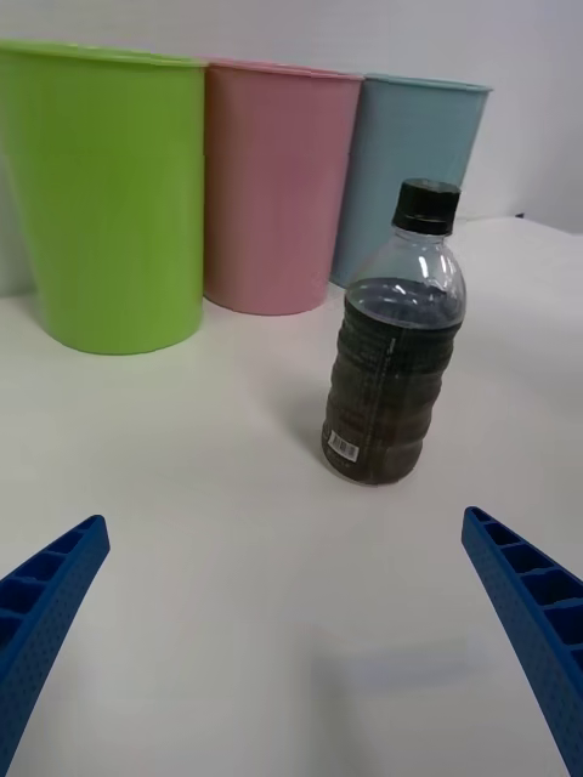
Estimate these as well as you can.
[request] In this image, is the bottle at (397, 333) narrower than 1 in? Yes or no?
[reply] No
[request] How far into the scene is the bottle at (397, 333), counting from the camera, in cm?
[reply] About 25 cm from the camera.
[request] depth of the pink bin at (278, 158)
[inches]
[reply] That's 16 in.
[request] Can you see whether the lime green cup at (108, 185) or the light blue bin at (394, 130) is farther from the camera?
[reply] The light blue bin is further.
